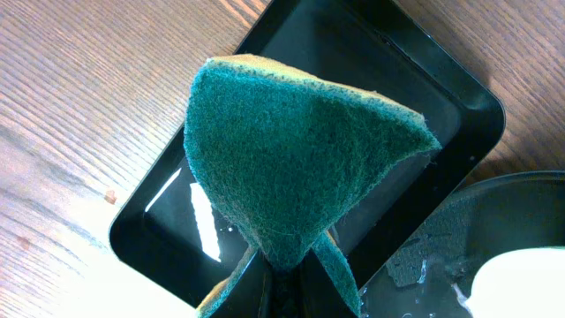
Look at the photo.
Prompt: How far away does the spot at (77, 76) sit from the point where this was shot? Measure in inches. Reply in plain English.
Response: Its depth is about 9.2 in.

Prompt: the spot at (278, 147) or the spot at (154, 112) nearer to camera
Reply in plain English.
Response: It's the spot at (278, 147).

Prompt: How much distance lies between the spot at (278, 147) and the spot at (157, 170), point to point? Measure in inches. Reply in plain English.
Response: Roughly 6.9 in.

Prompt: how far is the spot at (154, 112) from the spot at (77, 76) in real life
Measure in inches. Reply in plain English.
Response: About 2.7 in apart.

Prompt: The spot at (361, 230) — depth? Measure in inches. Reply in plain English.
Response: Looks like 10.3 in.

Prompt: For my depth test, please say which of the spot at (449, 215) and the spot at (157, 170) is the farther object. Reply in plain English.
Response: The spot at (449, 215) is further away.

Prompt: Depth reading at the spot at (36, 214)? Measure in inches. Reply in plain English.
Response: 10.1 in.

